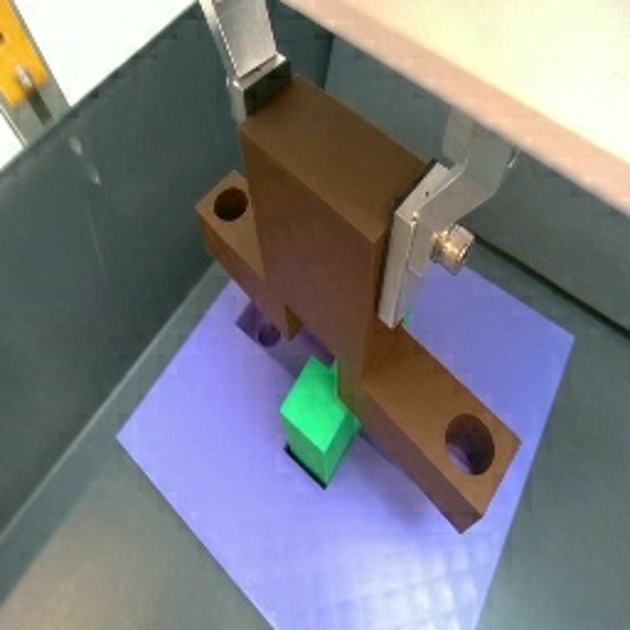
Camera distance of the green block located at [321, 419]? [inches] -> Approx. 7.9 in.
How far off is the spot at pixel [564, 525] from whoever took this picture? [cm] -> Approx. 27.1 cm.
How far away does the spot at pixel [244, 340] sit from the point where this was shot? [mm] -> Approx. 284 mm.
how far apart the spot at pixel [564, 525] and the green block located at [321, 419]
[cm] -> Approx. 20.2 cm.
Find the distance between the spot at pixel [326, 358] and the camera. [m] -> Approx. 0.296 m.
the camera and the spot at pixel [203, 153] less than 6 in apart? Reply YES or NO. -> NO.
